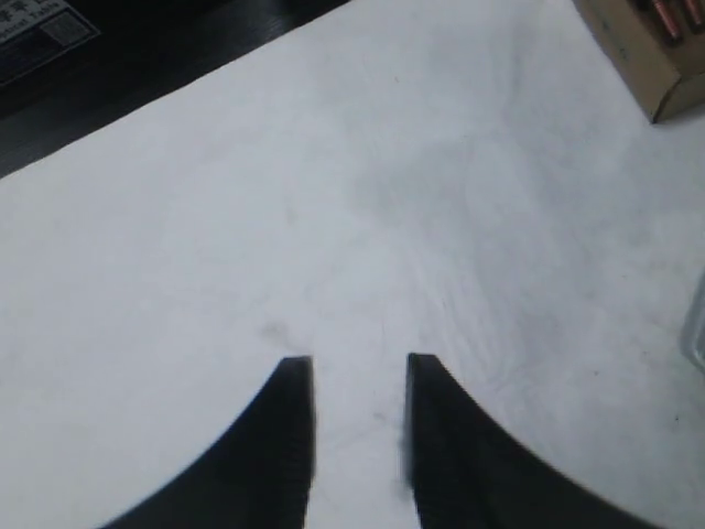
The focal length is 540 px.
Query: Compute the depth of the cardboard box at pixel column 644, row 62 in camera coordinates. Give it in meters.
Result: approximately 0.31 m
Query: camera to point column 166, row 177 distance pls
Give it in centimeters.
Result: approximately 41 cm
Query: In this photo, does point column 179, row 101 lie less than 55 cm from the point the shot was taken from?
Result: yes
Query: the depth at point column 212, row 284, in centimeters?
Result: approximately 38 cm
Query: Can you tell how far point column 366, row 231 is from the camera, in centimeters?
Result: approximately 36 cm
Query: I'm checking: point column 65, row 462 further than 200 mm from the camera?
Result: yes
